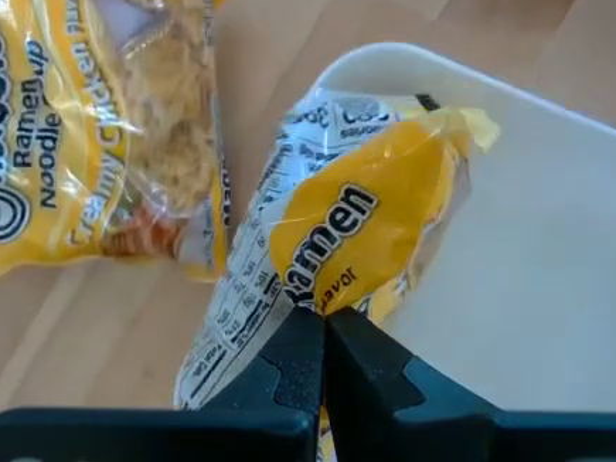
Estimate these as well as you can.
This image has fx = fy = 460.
**Question:** Give the 3D distance separating the surface at (436,356) and the yellow packet at (349,237).
**Answer:** 13.3 cm

**Question:** Depth order question: does the surface at (249,175) come after the yellow packet at (349,237) going away from the camera?
**Answer:** Yes

**Question:** Camera distance of the surface at (507,213)?
**Answer:** 20.5 cm

**Question:** What's the depth to the surface at (9,296)?
**Answer:** 22.3 cm

**Question:** Quick one: depth of the surface at (257,88)?
**Answer:** 22.0 cm

